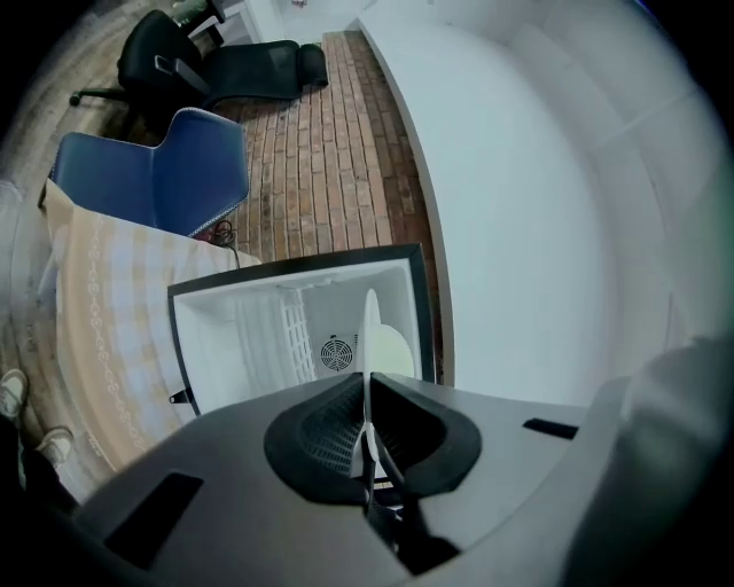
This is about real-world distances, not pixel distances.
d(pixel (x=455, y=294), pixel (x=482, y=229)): 244 millimetres
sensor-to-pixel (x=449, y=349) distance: 557 millimetres
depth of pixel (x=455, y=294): 512 millimetres
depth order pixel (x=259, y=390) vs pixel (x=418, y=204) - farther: Pixel (x=418, y=204)
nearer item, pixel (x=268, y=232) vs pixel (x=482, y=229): Pixel (x=482, y=229)
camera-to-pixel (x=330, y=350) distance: 414 millimetres
